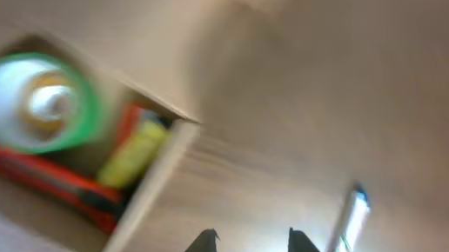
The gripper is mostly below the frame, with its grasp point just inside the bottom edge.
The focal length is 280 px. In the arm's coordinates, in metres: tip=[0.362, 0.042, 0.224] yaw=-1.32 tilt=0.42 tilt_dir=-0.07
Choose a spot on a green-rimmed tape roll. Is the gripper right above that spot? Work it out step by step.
Green-rimmed tape roll: pixel (7, 78)
Going straight down, the gripper lands at: (226, 164)
Error right in the image ≈ -0.216 m
Error up in the image ≈ 0.088 m
Image right, in the arm's axes = (cos(yaw), sin(yaw)) = (cos(-1.32), sin(-1.32)) = (0.248, -0.969)
Image up, in the arm's axes = (-sin(yaw), cos(yaw)) = (0.969, 0.248)
Move = error right * image right + error up * image up = -0.216 * (0.248, -0.969) + 0.088 * (0.969, 0.248) = (0.032, 0.231) m
Goal = tip + move = (0.362, 0.042) + (0.032, 0.231) = (0.394, 0.273) m
Length of the move = sqrt(0.032^2 + 0.231^2) = 0.233 m
Lined up (within 0.02 m)? 0.233 >= 0.02, so no
